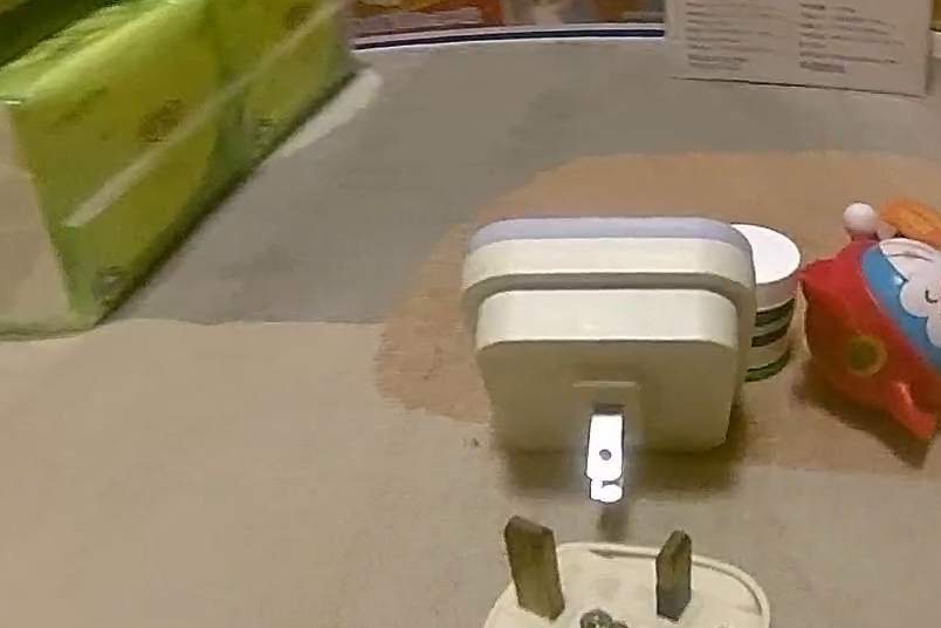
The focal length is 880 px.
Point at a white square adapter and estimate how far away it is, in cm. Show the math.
Pixel: (609, 330)
Opposite edges: (609, 218), (609, 500)
Apparent span = 500 - 218 = 282 px
Real span ~ 5.9 cm
Distance from the camera = focal length * real span / apparent span = 880 * 5.9 / 282 = 18.4 cm
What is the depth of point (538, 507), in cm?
20.6
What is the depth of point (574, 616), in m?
0.15
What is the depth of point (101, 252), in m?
0.28
